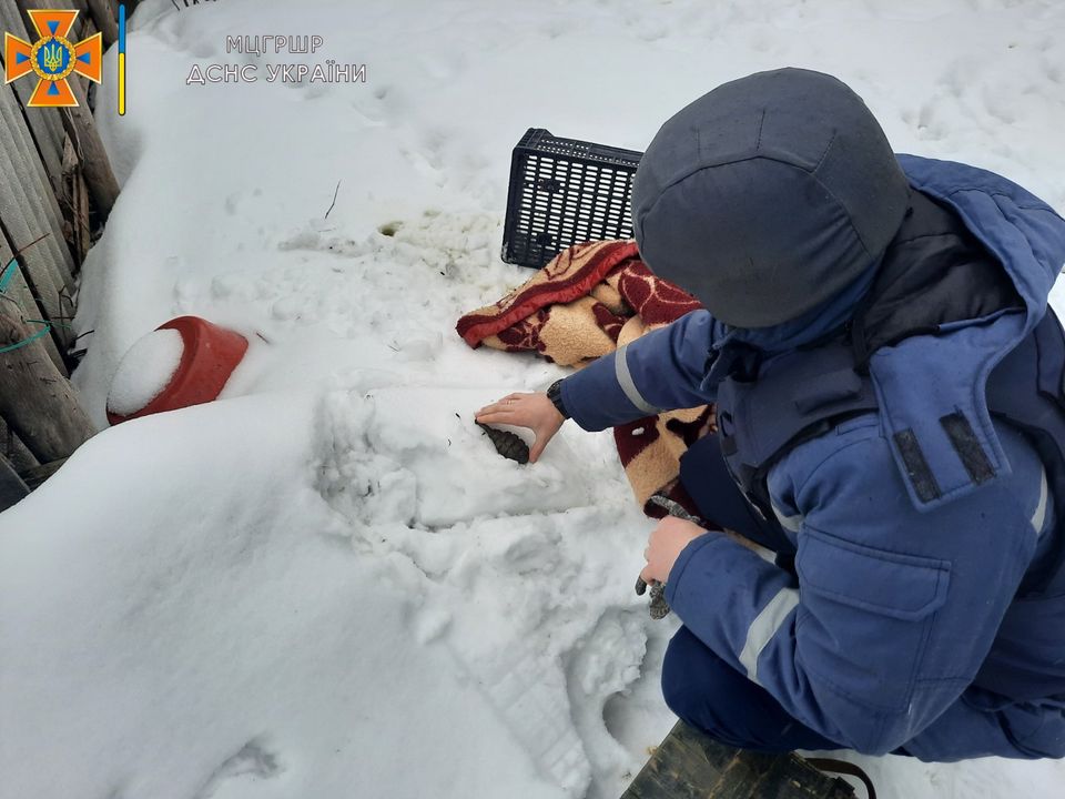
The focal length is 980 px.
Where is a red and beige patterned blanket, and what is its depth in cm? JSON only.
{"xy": [590, 331], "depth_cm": 189.6}
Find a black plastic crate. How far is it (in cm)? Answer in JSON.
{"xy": [565, 195], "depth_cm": 209.0}
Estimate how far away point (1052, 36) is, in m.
2.961
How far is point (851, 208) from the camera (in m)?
1.012
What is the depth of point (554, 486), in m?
1.664
